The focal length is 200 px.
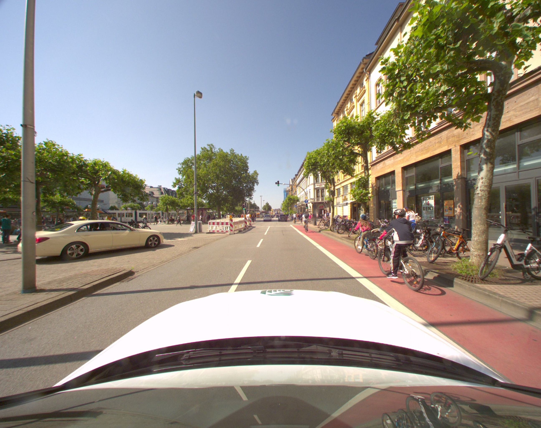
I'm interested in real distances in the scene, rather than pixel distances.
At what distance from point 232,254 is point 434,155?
12.7 m

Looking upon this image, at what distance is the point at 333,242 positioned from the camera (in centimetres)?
1084

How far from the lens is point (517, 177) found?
25.7 feet

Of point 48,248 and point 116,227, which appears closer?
point 48,248

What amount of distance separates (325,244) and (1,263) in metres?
12.2

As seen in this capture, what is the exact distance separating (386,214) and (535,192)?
32.6 feet

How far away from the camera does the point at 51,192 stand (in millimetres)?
17483

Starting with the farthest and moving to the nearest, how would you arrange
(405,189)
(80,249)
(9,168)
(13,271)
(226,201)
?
1. (226,201)
2. (405,189)
3. (9,168)
4. (80,249)
5. (13,271)

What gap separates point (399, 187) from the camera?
14.9 metres

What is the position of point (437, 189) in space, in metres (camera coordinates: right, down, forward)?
(9.48, -1.31, 11.74)

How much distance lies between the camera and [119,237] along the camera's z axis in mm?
8981

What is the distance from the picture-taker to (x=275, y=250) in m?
8.42

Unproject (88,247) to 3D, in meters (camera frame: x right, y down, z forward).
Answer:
(-7.33, 1.36, 7.99)

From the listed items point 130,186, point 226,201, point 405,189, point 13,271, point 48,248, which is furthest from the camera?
point 226,201

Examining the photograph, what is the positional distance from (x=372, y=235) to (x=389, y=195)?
12.0 m

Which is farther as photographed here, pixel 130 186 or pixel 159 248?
pixel 130 186

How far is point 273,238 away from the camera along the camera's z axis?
1266 cm

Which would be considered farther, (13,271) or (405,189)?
(405,189)

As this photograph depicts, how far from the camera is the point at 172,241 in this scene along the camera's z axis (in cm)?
1263

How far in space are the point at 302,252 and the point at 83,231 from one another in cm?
863

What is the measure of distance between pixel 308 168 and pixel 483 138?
1228 cm

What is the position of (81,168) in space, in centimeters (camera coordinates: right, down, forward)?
(-1333, -300, 1400)

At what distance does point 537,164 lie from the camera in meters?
7.29
